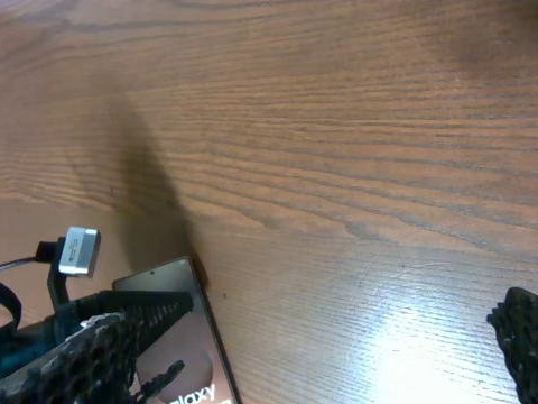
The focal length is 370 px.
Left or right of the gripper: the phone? Left.
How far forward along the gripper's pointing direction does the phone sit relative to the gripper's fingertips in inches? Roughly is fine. ~7 inches.
